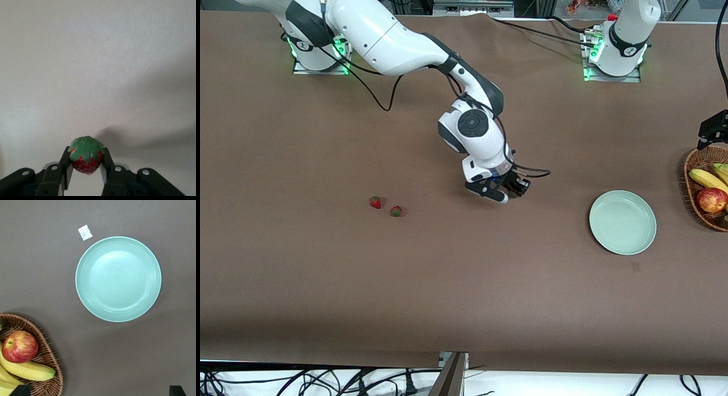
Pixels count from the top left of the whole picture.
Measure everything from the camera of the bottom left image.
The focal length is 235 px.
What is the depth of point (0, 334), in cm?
56.4
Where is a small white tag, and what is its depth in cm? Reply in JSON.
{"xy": [84, 232], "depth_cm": 54.2}
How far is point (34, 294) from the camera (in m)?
0.567
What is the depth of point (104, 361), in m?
0.600
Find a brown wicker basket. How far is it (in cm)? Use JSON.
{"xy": [44, 390], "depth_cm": 60.5}
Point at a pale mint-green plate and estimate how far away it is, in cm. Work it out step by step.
Pixel: (118, 279)
Opposite edges: (75, 279), (161, 279)
Apparent span = 161 - 75 = 86 px
Actual span ~ 19.8 cm
Depth = focal length * actual span / apparent span = 235 * 19.8 / 86 = 54.1 cm
